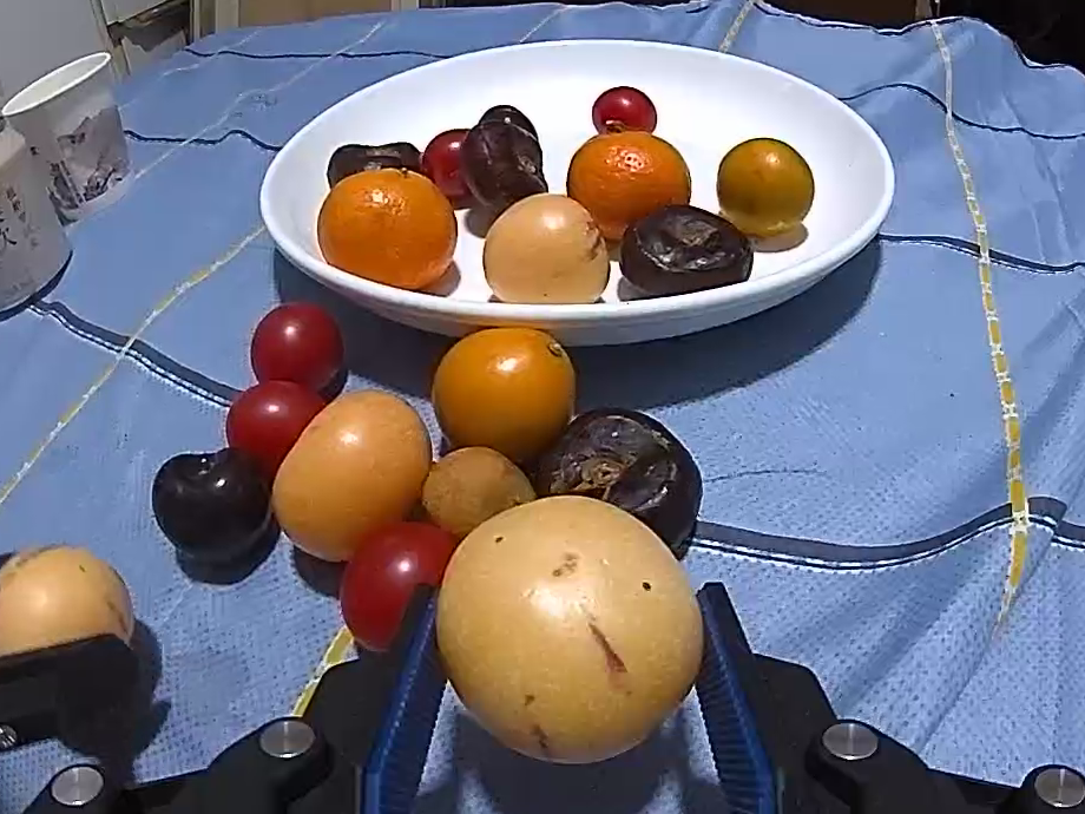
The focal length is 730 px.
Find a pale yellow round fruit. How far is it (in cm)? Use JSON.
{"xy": [570, 635], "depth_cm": 9.7}
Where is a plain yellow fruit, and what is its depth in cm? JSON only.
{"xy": [354, 474], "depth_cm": 16.2}
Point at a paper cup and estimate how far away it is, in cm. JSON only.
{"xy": [66, 113], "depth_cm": 30.3}
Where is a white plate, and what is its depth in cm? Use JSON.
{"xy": [715, 103], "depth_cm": 34.1}
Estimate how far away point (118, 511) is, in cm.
19.7
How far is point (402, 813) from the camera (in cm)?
8.0
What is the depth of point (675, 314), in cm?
19.4
